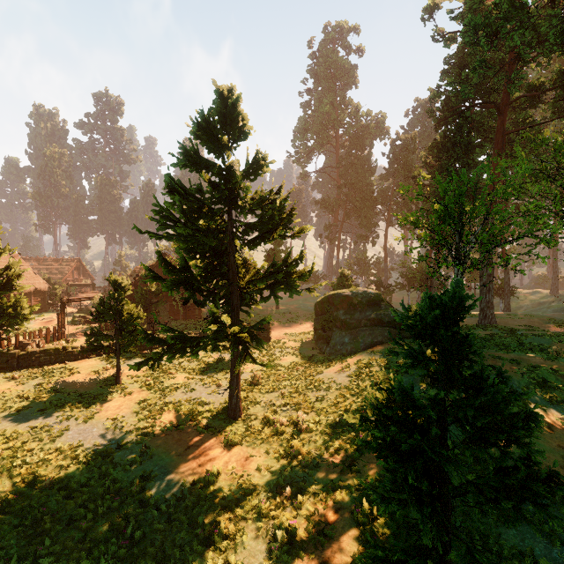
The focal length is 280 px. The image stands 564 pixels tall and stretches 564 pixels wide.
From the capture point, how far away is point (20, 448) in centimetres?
1089

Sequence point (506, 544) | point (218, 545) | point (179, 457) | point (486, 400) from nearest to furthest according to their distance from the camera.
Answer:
1. point (486, 400)
2. point (506, 544)
3. point (218, 545)
4. point (179, 457)

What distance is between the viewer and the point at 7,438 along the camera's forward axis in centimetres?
1129

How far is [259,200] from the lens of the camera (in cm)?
1190

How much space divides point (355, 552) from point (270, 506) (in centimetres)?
272

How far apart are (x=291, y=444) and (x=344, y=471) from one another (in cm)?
249

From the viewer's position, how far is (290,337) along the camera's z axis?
28.7m

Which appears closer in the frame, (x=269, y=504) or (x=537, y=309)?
(x=269, y=504)

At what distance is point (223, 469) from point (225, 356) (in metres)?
11.7

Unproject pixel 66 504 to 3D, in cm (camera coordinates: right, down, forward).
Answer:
(-687, 710, 899)

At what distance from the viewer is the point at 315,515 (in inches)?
315

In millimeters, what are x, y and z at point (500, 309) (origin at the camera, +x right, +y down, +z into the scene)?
(29825, 3781, 38406)

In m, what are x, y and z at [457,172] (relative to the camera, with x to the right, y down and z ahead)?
(18.18, -11.34, 29.16)

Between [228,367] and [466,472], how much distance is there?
1441 centimetres

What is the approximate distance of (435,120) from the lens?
31.9 meters

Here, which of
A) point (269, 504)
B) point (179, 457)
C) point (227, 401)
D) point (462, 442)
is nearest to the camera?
point (462, 442)

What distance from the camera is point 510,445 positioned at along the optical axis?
4418 millimetres

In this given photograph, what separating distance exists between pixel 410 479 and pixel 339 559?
15.9 ft

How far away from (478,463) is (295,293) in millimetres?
7854

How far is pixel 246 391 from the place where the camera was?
15477 mm

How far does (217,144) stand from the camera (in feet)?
38.0

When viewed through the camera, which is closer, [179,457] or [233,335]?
[233,335]

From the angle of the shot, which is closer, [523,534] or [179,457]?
[523,534]
